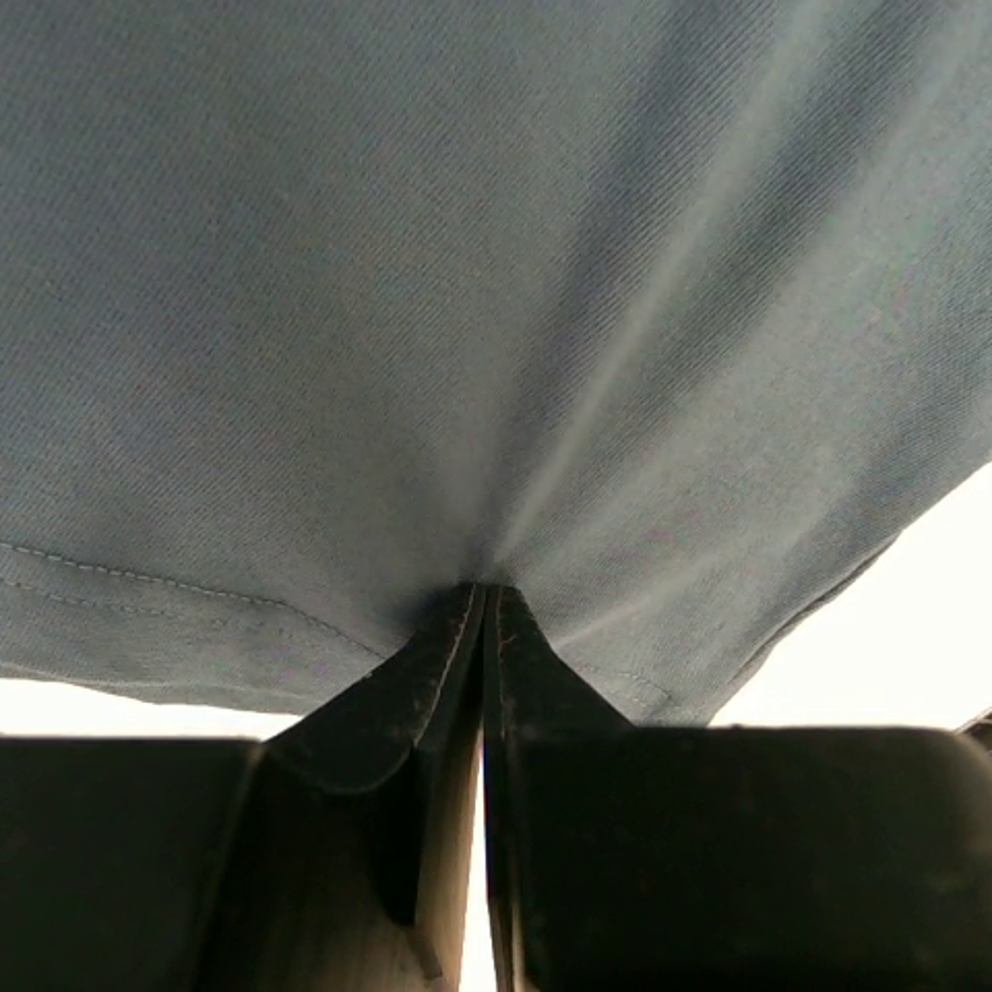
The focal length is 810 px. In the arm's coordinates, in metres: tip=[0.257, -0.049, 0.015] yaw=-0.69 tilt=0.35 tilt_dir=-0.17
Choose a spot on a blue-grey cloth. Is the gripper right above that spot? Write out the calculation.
Blue-grey cloth: pixel (288, 319)
Where the gripper would land: (484, 598)
Gap right in the image: about -0.025 m
Gap up in the image: about 0.063 m
Image right, in the arm's axes = (cos(yaw), sin(yaw)) = (cos(-0.69), sin(-0.69)) = (0.771, -0.637)
Image up, in the arm's axes = (-sin(yaw), cos(yaw)) = (0.637, 0.771)
Move = gap right * image right + gap up * image up = -0.025 * (0.771, -0.637) + 0.063 * (0.637, 0.771) = (0.021, 0.064) m
New position = tip + move = (0.257, -0.049) + (0.021, 0.064) = (0.278, 0.015) m
Distance to move = sqrt(0.021^2 + 0.064^2) = 0.067 m
Lined up (within 0.02 m)? 0.067 >= 0.02, so no
